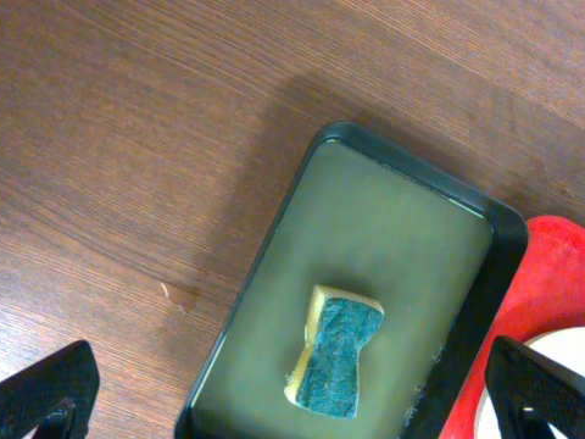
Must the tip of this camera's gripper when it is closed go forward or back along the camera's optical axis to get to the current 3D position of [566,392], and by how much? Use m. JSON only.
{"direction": "back", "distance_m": 0.027}

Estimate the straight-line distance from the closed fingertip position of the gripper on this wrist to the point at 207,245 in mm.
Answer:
232

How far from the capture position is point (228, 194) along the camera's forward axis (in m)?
0.32

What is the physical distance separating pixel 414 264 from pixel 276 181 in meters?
0.14

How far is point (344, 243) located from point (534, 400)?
0.25 meters

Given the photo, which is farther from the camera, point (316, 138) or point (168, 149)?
point (168, 149)

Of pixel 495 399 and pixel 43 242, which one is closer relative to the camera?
pixel 495 399

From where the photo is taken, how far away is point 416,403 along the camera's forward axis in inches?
13.10

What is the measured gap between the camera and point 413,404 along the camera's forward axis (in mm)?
333

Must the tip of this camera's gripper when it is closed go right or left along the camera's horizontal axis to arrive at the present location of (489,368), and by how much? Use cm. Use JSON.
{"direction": "right", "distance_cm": 4.8}

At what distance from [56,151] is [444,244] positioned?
0.32 metres

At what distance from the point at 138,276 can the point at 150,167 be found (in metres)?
0.09

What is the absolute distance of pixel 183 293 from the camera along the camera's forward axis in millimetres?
315

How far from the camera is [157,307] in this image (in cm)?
31.3

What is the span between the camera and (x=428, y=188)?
33.0 cm

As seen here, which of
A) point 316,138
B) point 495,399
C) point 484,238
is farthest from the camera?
point 484,238

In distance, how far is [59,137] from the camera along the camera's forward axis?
0.30m

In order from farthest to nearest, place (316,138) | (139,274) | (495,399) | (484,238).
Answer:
(484,238), (139,274), (316,138), (495,399)

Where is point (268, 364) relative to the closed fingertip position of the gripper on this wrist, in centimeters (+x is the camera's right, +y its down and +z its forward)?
(-1.9, 8.3, 22.6)

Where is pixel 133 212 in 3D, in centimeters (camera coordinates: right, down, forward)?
(-12.4, -0.5, 31.0)

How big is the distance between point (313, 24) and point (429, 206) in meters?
0.18

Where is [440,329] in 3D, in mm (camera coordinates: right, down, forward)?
(126, 94, 336)

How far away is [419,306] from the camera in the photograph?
1.095 ft

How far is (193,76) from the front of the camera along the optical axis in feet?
1.03

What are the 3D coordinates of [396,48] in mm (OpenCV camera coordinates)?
(88, -144, 332)

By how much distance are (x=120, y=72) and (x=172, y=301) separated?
0.18m
